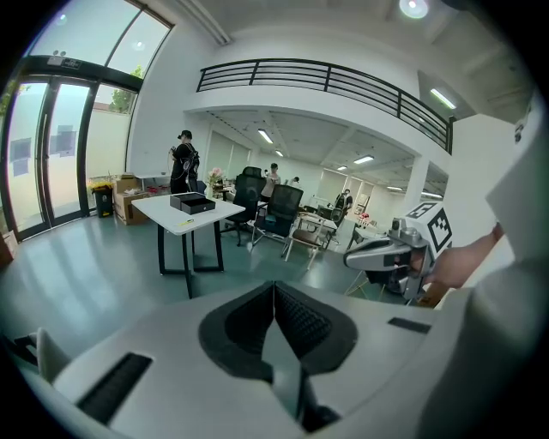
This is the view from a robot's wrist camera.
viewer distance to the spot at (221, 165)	4851mm.
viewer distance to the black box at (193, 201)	893mm.
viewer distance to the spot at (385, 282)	167mm.
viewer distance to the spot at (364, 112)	1624mm.
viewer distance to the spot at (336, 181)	4864mm.
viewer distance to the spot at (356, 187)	4714mm.
